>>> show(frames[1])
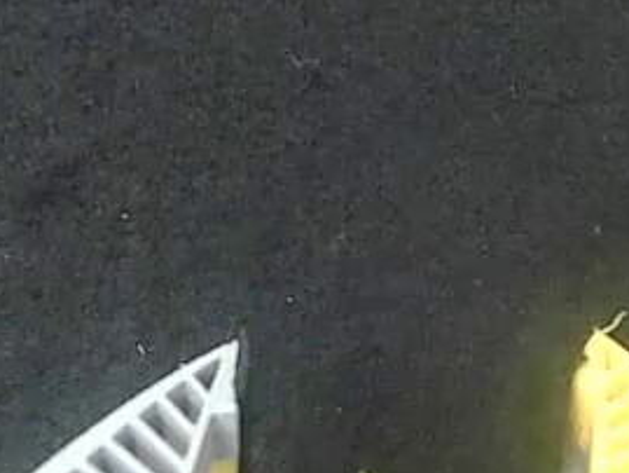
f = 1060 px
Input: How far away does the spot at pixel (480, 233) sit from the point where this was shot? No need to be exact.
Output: 20 cm
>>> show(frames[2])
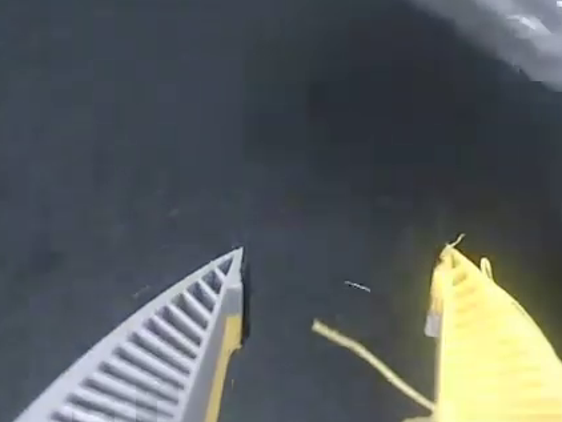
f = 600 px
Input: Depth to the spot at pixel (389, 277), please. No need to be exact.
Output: 18 cm
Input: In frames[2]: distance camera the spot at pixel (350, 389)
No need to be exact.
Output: 19 cm
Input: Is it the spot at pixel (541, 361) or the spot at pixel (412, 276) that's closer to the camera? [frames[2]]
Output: the spot at pixel (541, 361)
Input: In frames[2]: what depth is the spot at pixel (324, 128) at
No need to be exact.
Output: 18 cm
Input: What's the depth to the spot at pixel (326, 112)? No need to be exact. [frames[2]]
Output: 18 cm
